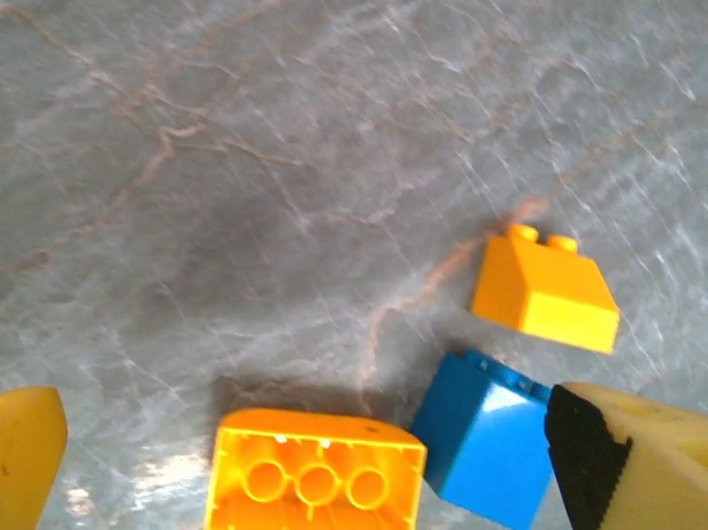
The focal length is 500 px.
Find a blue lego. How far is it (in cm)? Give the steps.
Location: (480, 418)
Endpoints: (457, 505), (516, 372)
Span in the image = sqrt((516 - 457)^2 + (505 - 372)^2) = 145 px
Physical span: about 4.3 cm
Distance from the camera = focal length * physical span / span in the image = 500 * 4.3 / 145 = 14.8 cm
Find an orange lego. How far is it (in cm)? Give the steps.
Location: (290, 469)
Endpoints: (213, 469), (422, 469)
Span in the image = 422 - 213 = 209 px
Physical span: about 6.3 cm
Distance from the camera = focal length * physical span / span in the image = 500 * 6.3 / 209 = 15.1 cm
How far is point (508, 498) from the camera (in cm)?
14.9
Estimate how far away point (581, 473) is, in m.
0.08
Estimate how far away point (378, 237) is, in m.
0.17
